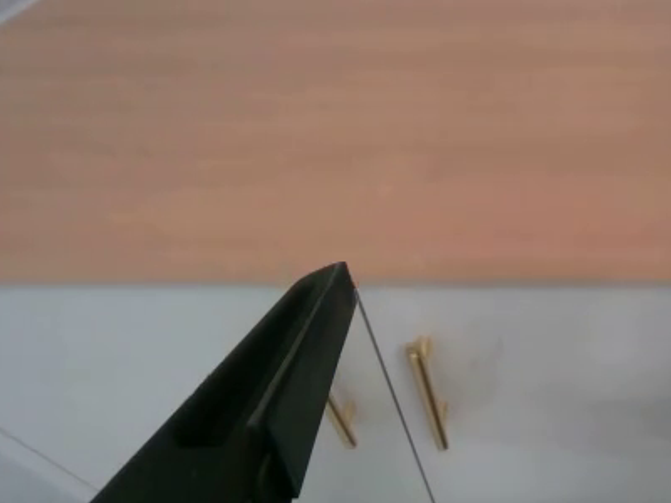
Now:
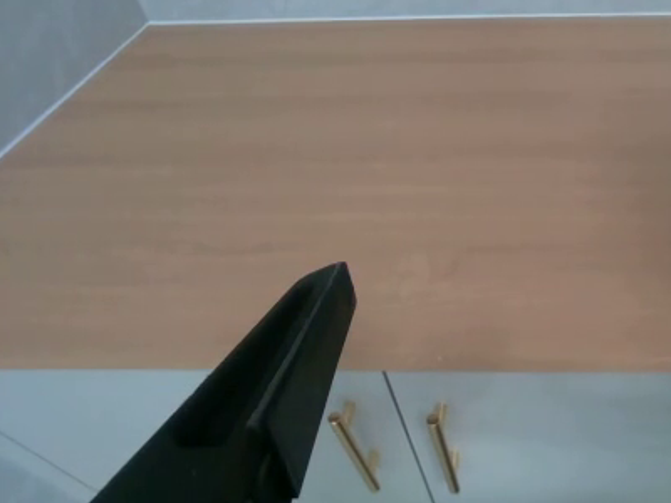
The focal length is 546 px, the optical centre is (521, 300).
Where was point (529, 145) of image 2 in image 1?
[531, 50]
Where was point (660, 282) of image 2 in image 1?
out of view
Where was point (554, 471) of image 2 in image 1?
[558, 426]
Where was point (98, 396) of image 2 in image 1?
[16, 318]
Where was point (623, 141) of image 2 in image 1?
[638, 48]
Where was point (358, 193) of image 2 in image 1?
[332, 95]
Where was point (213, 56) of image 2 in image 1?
out of view
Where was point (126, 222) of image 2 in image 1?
[60, 124]
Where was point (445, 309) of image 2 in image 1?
[430, 209]
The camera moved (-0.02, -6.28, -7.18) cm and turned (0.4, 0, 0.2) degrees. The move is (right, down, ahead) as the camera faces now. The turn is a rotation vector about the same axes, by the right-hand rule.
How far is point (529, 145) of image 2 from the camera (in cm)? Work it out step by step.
In image 1: (531, 50)
Lens distortion: small
Without the rotation = (531, 50) rotated by (-0.4, 0, -0.2) degrees = (530, 55)
Shift in y = 55 - 145 = -90 px
Pixels from centre = 55 - 300 = -245 px
Depth = (focal length * move down - pixels from centre * move ahead) / shift = (546 * (-6.28) - (-245) * (-7.18)) / (-90) = (-3428.88 - 1759.1) / (-90) = -5187.98 / (-90) = 57.6 cm
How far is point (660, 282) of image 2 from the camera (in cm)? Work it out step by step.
In image 1: out of view, so can't triangulate
Estimated depth: about 44.3 cm
